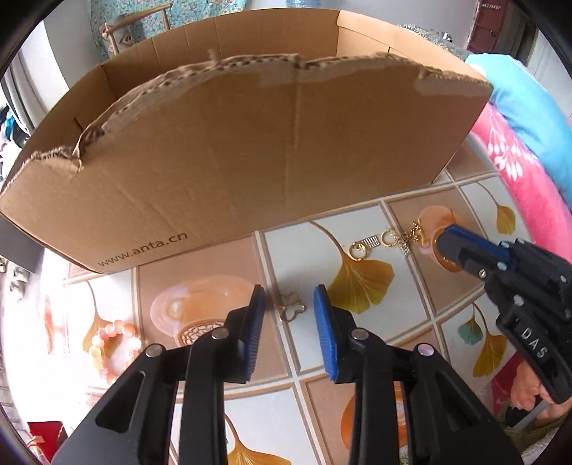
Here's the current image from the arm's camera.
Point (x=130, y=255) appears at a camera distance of 4.6 inches.
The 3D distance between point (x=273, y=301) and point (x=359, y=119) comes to 4.1 inches.
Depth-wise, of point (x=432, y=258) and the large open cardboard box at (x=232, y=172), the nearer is the large open cardboard box at (x=232, y=172).
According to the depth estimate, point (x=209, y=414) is 1.7 inches from the camera.
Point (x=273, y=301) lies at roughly 4.9 inches from the camera.
